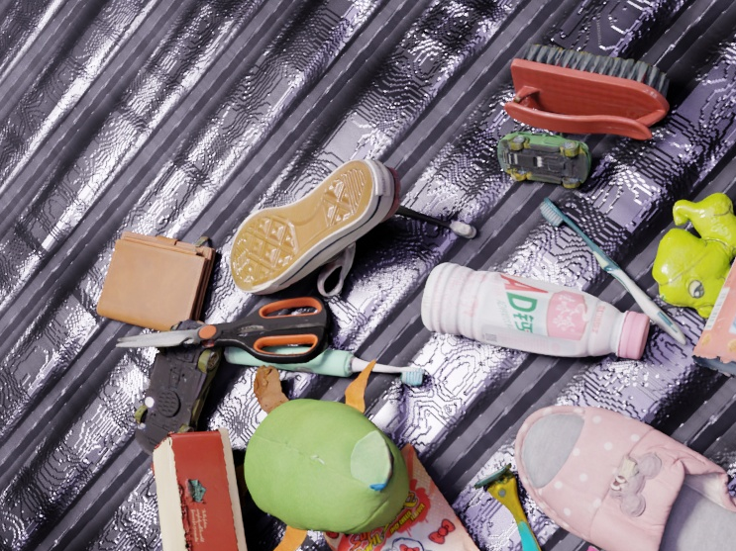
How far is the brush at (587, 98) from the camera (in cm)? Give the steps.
Edge pixels: (512, 79), (669, 106)
True size across the view ≈ 14.8 cm
Size in the image = √((669 - 512)² + (106 - 79)²) = 159 px
Focal length ≈ 910 px
Depth = focal length × true size / size in the image = 910 × 14.8 / 159 = 84.7 cm
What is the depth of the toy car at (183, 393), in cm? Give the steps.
Edge pixels: (189, 346), (151, 452)
True size across the view ≈ 12.3 cm
Size in the image = √((189 - 151)² + (452 - 346)²) = 113 px
Depth = focal length × true size / size in the image = 910 × 12.3 / 113 = 99.1 cm
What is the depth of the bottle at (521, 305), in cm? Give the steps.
Edge pixels: (422, 293), (646, 338)
True size across the view ≈ 20.8 cm
Size in the image = √((646 - 422)² + (338 - 293)²) = 228 px
Depth = focal length × true size / size in the image = 910 × 20.8 / 228 = 83.0 cm
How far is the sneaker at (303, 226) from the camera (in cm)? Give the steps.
Edge pixels: (230, 273), (398, 180)
True size across the view ≈ 19.5 cm
Size in the image = √((398 - 230)² + (273 - 180)²) = 192 px
Depth = focal length × true size / size in the image = 910 × 19.5 / 192 = 92.4 cm
